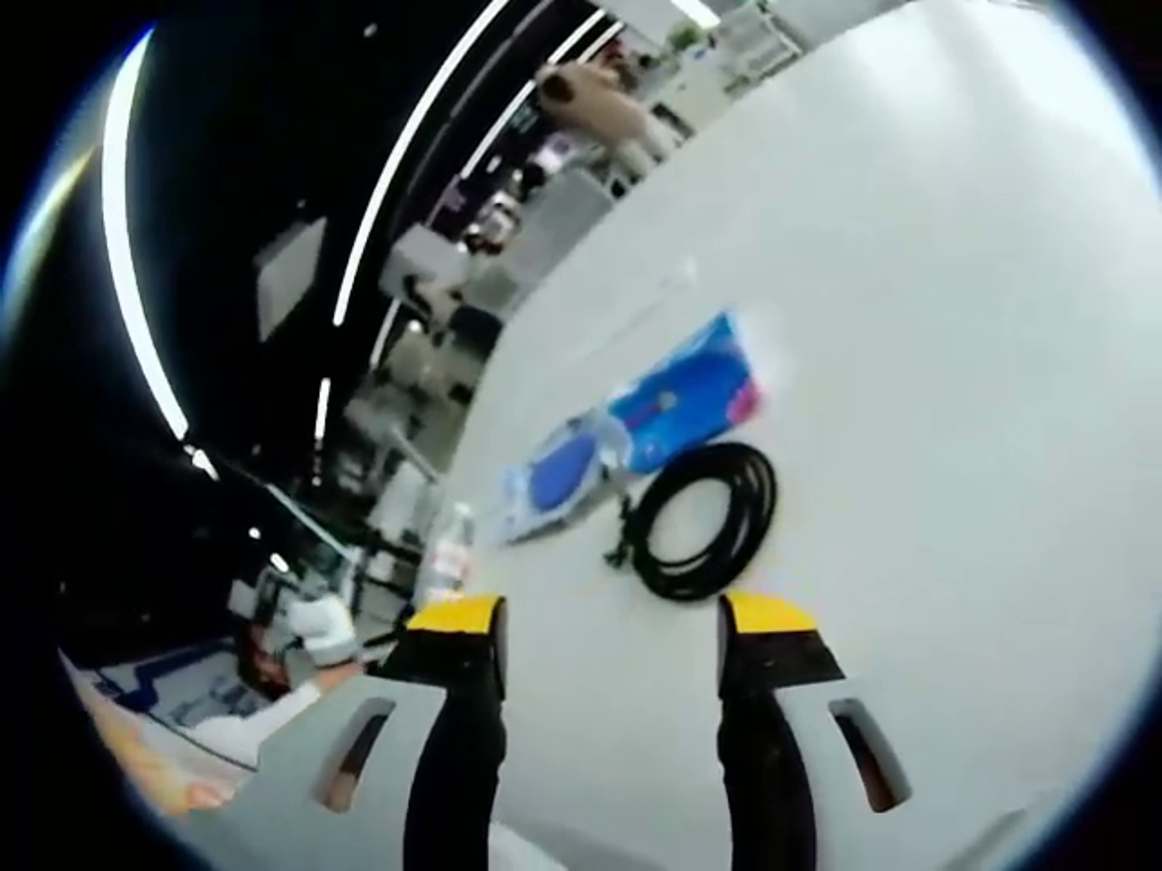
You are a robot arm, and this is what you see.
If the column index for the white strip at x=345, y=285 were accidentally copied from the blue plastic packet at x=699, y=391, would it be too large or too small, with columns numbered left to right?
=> Too large
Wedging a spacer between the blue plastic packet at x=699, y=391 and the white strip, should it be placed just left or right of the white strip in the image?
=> Right
